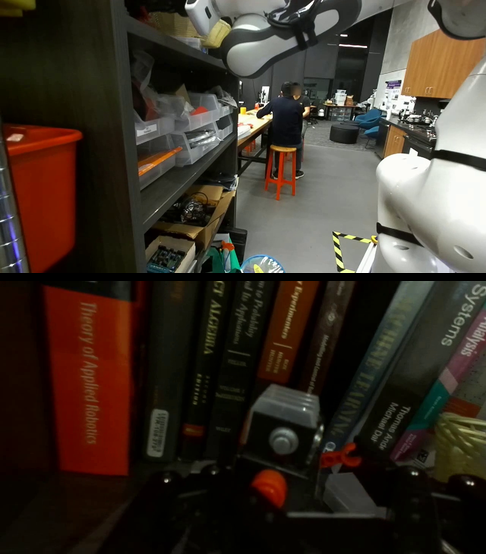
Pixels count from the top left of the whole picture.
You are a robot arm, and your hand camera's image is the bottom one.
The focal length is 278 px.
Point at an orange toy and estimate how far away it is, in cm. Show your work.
Pixel: (269, 487)
Edge pixels: (257, 473), (286, 497)
Size in pixels = sqrt((286 - 257)^2 + (497 - 473)^2) = 38 px
Real size ≈ 1.5 cm
Depth = focal length * real size / size in pixels = 278 * 1.5 / 38 = 11.0 cm
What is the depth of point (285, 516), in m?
0.086
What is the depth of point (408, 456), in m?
0.277
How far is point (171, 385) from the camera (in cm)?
22.4
